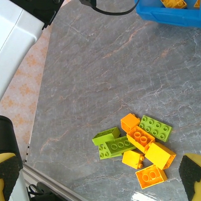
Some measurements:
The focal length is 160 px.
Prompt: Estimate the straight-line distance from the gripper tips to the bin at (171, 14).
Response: About 31.7 centimeters

